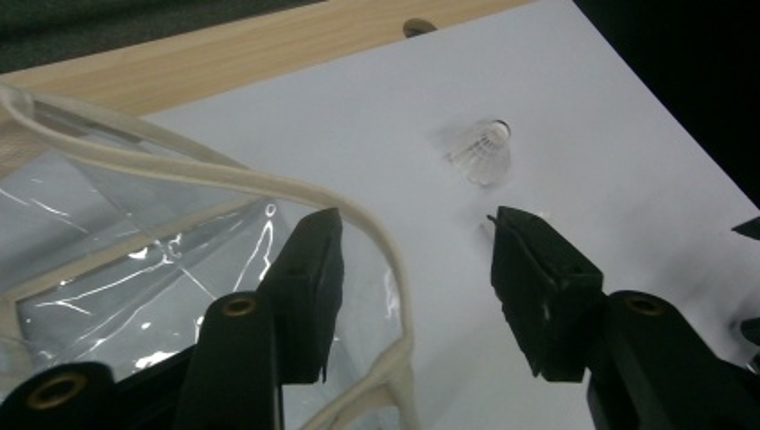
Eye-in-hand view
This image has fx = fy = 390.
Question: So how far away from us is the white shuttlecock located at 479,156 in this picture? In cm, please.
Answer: 41.7 cm

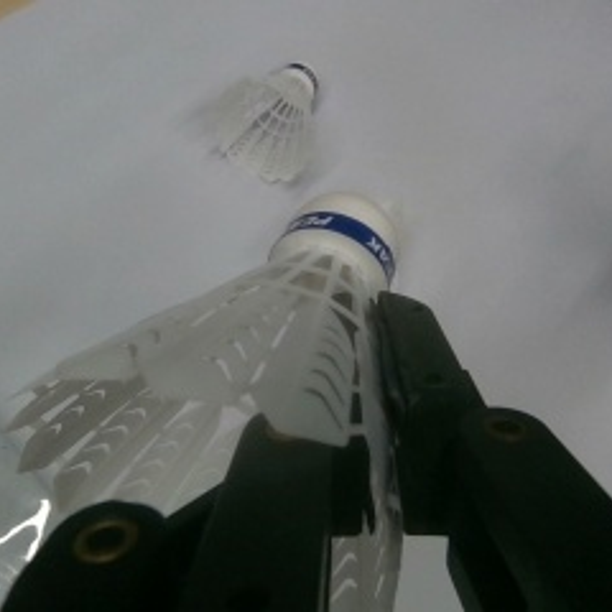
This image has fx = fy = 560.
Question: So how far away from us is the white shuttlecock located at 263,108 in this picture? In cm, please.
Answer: 34.6 cm

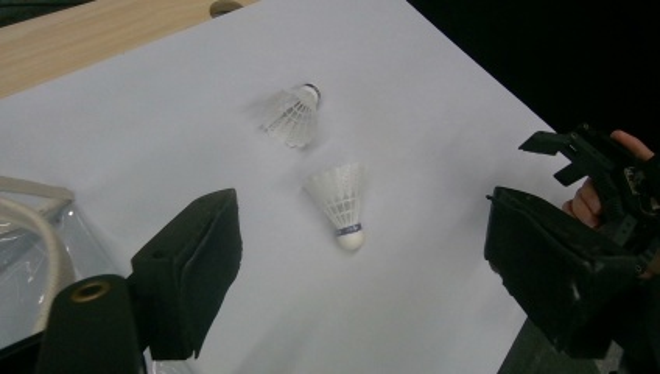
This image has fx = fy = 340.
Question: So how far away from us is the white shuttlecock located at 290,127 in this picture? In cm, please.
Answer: 37.4 cm

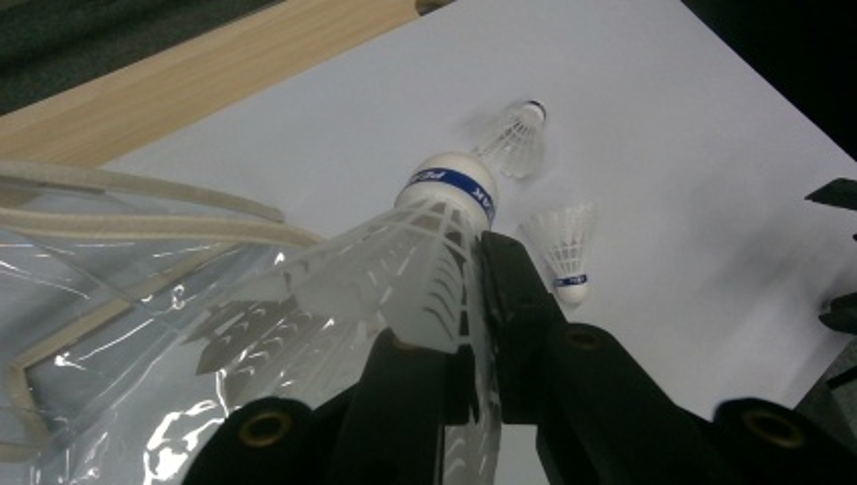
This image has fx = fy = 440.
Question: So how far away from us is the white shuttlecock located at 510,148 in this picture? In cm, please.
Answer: 41.1 cm

